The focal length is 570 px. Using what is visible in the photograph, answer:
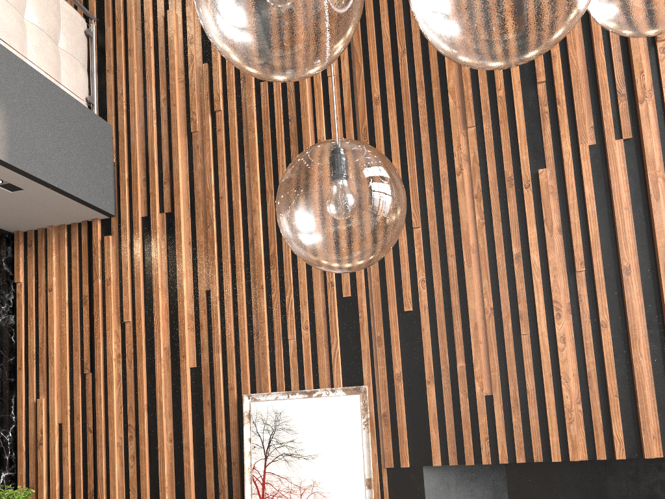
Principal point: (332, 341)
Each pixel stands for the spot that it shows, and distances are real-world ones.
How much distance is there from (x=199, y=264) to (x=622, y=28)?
9.16 ft

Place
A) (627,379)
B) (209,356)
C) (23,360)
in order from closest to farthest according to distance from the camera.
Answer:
(627,379) → (209,356) → (23,360)

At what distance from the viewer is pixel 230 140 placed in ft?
11.3

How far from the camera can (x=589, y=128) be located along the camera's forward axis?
9.75 feet

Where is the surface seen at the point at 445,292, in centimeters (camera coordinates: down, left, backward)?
(-27, -61, -308)

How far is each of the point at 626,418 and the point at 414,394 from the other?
1.05 metres

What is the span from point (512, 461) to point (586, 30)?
7.59ft

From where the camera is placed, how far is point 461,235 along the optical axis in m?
3.09

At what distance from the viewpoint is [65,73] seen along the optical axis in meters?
3.40

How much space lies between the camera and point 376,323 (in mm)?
3143

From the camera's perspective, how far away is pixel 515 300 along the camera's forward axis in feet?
9.80

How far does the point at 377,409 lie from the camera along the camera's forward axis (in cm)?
312

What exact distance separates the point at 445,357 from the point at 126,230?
2.12 meters

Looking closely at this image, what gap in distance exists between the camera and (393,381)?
3.11 meters

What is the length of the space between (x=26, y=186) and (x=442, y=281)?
2.32m

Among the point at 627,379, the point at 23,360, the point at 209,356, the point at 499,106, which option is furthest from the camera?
the point at 23,360

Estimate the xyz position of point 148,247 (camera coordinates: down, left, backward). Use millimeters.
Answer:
(-594, 1154, -3562)

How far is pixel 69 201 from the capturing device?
333cm

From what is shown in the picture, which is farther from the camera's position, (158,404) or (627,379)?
(158,404)

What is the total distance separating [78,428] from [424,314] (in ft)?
7.38

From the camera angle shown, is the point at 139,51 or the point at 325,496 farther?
the point at 139,51

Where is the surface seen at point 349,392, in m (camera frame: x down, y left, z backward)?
(0.28, -0.09, -3.12)

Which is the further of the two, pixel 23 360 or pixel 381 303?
pixel 23 360
